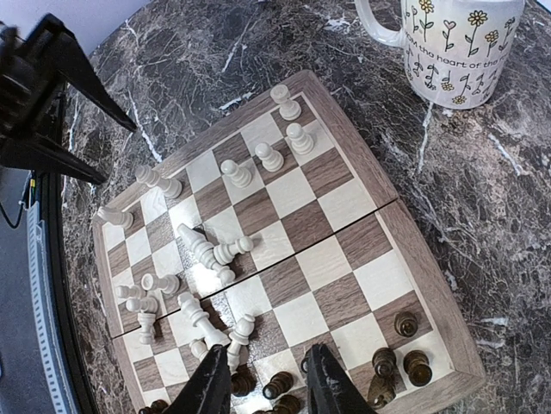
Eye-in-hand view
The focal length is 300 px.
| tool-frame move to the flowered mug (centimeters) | right 11.7, up 12.0 and forward 10.6 |
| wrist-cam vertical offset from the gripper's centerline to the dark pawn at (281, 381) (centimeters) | down 8.9 |
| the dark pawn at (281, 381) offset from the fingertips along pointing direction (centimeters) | 4.4 |
